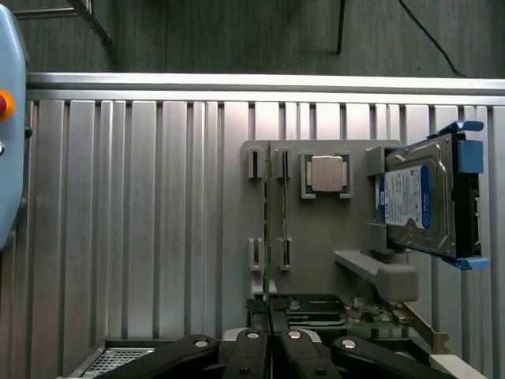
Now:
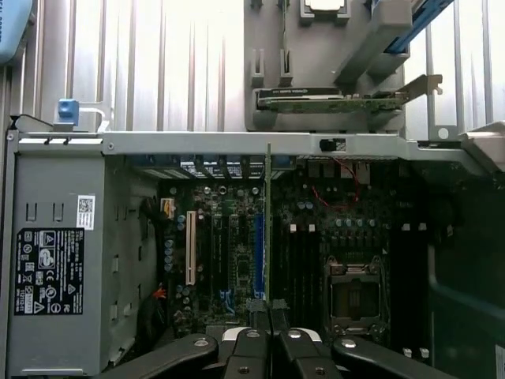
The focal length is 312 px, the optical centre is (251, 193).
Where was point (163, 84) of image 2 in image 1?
[159, 264]
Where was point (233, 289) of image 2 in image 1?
out of view
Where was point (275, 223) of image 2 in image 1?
out of view
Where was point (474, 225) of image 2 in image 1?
out of view
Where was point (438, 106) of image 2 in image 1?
[442, 281]
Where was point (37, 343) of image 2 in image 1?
out of view
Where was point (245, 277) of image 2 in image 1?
out of view
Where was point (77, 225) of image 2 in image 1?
out of view
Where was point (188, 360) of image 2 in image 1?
on the gripper
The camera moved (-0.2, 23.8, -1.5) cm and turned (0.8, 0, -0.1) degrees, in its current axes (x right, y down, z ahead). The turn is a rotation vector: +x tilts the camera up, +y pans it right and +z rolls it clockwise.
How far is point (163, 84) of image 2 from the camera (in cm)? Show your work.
Match in image 1: (159, 264)
Lens distortion: small
Corrected for the turn = (159, 264) rotated by (-0.8, 0, 0.1) degrees = (159, 268)
Shift in y = 268 - 84 = 184 px
Pixels from centre = 268 - 193 = 75 px
Depth = (focal length × move down - pixels from centre × move ahead) / shift = (312 × 23.8 - 75 × (-1.5)) / 184 = (7425.6 - (-112.5)) / 184 = 7538.1 / 184 = 41.0 cm
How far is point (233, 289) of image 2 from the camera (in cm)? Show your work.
Match in image 1: out of view, so can't triangulate
Depth ≈ 37.5 cm
